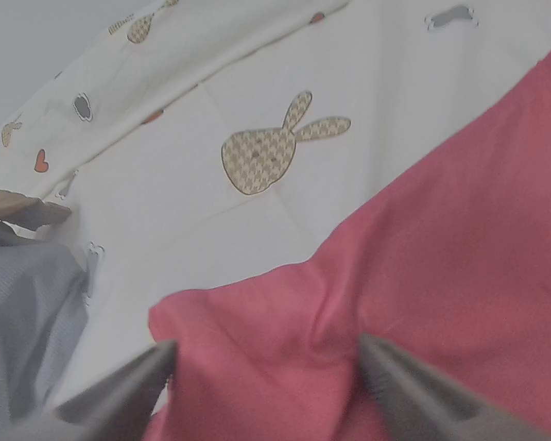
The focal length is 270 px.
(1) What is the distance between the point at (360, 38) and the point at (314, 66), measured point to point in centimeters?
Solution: Roughly 4.7 cm.
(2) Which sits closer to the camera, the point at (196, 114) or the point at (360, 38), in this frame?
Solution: The point at (360, 38) is the nearer one.
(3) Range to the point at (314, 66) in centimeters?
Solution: 18.8 cm.
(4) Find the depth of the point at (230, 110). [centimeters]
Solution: 20.1 cm, roughly.
